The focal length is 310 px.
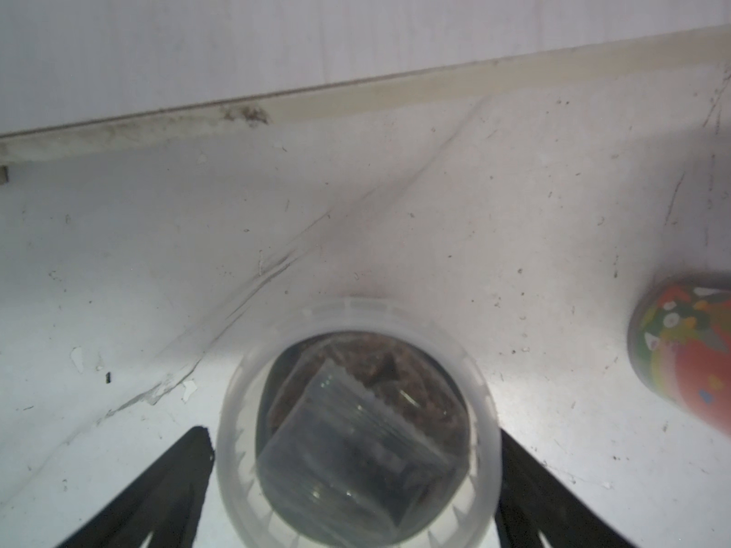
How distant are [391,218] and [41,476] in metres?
0.208

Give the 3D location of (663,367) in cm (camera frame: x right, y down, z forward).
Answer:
(10.8, 3.2, 11.9)

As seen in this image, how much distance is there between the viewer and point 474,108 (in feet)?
0.416

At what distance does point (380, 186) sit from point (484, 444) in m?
0.093

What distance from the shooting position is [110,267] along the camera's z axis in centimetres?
13.5

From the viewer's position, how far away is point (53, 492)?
0.146 m

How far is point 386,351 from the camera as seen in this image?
0.075m

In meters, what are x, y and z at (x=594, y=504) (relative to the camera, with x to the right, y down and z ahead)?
(0.100, 0.095, 0.143)

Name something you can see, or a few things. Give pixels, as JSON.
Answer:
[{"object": "small clear seed container", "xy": [360, 450]}]

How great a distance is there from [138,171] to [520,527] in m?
0.182

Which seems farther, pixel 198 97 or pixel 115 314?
pixel 115 314

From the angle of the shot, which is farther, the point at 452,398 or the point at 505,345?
the point at 505,345

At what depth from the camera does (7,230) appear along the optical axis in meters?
0.134

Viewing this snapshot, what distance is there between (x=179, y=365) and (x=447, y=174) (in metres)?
0.144

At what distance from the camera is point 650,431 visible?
0.139 metres

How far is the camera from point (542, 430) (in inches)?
5.50

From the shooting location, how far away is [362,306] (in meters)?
0.135
